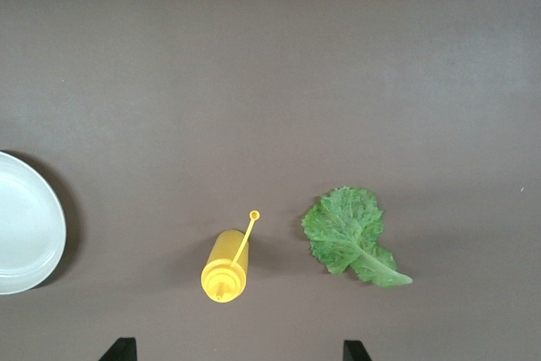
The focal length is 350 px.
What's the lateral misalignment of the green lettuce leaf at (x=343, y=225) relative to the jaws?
121 millimeters right

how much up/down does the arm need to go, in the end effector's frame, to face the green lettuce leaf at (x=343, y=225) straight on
15 millimeters up

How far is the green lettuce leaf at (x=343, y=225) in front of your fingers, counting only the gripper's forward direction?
326 millimeters

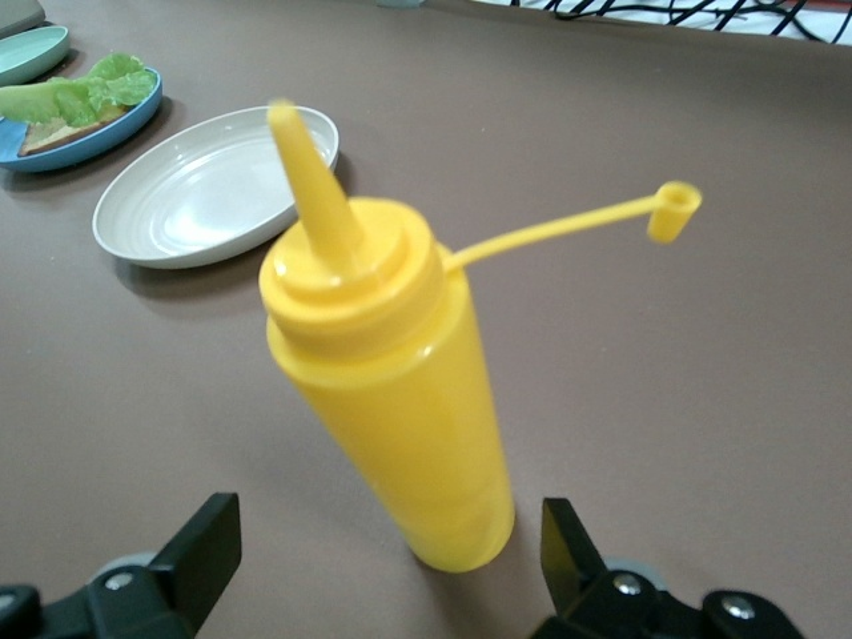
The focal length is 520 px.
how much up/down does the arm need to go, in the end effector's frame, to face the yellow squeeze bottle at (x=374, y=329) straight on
65 millimeters up

